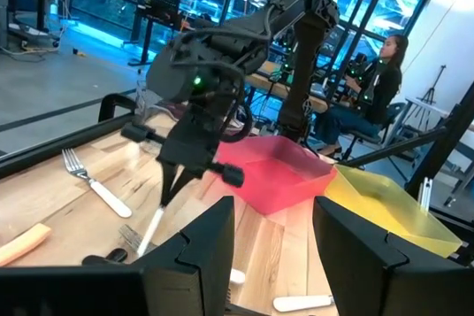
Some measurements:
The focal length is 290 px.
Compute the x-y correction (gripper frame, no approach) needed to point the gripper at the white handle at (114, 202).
Left: 20.3 cm; down: 14.2 cm
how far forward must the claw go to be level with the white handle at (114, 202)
Approximately 26.7 cm
